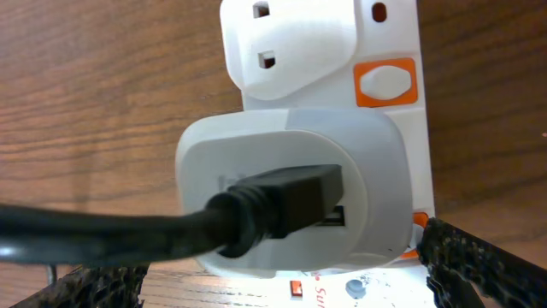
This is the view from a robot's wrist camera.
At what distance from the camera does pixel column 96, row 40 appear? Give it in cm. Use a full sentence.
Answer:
Along the camera's viewing axis, pixel column 96, row 40 is 15.9 centimetres out.
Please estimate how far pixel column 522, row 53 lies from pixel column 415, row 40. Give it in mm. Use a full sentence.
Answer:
A straight line from pixel column 522, row 53 to pixel column 415, row 40 would be 44 millimetres long.
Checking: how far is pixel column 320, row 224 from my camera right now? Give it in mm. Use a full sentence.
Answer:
Seen from the camera, pixel column 320, row 224 lies at a depth of 68 millimetres.
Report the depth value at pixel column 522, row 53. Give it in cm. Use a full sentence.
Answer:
From the lens, pixel column 522, row 53 is about 10.1 centimetres away.
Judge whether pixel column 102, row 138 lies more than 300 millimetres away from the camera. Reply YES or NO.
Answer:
NO
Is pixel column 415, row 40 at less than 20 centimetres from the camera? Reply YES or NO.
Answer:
YES
